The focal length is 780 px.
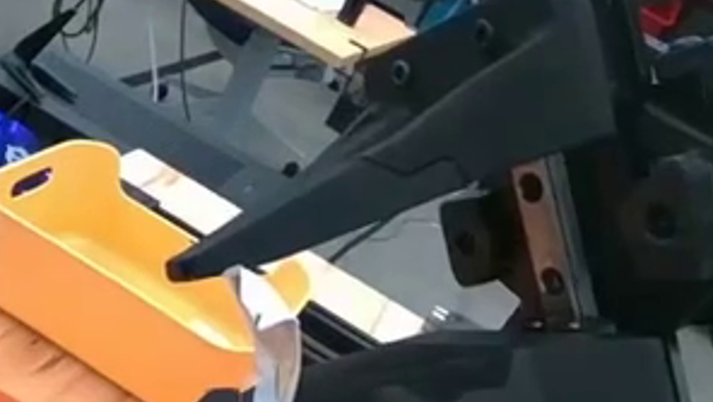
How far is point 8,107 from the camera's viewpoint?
1.125 meters

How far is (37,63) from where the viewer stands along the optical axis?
1200 millimetres

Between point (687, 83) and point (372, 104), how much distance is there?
0.197 ft

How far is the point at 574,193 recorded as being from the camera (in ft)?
0.534

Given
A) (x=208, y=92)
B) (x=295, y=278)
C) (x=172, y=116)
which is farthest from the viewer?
(x=208, y=92)

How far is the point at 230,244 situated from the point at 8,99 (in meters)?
1.128

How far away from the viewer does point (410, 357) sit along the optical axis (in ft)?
0.462

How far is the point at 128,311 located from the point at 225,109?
6.143ft

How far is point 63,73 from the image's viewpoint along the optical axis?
4.010 feet

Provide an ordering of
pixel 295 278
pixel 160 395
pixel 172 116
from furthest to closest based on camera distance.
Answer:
pixel 172 116
pixel 295 278
pixel 160 395

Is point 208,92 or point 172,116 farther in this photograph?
point 208,92

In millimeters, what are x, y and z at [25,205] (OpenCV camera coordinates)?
(-220, 2, 496)

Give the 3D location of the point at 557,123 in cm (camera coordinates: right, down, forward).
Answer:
(3.3, -1.2, 13.9)

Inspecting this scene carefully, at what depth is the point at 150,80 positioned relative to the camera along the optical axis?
2997 mm

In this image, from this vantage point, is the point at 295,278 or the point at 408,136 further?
the point at 295,278

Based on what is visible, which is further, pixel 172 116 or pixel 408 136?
pixel 172 116

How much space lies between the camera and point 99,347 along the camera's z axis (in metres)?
0.449

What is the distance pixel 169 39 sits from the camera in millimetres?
3373

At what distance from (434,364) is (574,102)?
50 millimetres

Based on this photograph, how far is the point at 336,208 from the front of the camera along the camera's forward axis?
0.130m

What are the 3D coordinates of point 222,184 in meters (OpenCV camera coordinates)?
(-0.204, -0.025, 1.167)

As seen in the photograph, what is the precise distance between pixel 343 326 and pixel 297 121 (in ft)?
9.437

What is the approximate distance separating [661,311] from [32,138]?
1126 mm
